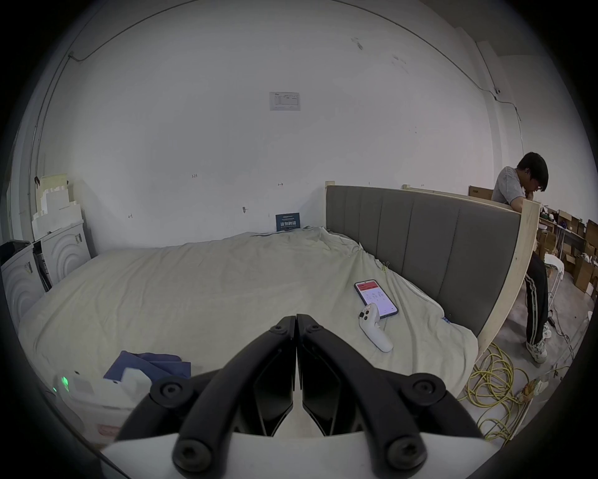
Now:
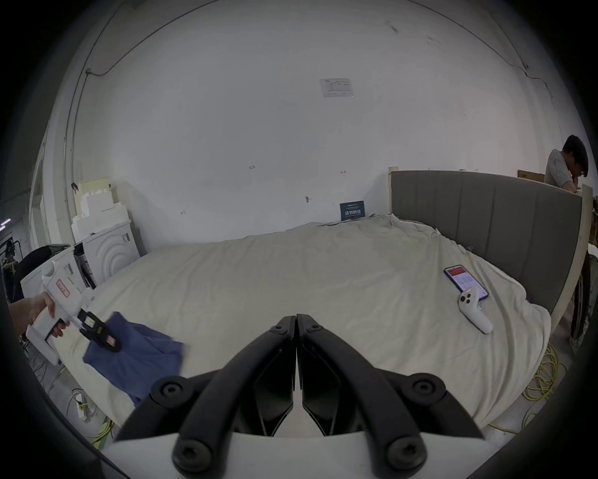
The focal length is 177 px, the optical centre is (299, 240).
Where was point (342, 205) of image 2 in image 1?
[278, 216]
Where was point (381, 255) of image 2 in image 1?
[295, 267]
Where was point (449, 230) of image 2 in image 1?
[370, 245]
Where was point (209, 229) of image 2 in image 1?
[153, 235]
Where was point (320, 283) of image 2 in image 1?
[231, 292]
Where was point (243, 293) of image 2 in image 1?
[168, 298]
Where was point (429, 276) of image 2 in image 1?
[335, 289]
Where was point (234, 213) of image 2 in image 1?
[175, 220]
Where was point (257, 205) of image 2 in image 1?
[196, 213]
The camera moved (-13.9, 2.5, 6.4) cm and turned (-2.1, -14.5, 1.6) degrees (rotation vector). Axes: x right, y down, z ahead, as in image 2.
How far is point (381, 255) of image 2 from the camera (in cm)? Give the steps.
Match in image 1: (295, 267)
Lens distortion: too large to triangulate
Depth ≈ 59.8 cm
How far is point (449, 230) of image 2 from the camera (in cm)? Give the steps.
Match in image 1: (370, 245)
Lens distortion: too large to triangulate
Depth ≈ 54.6 cm
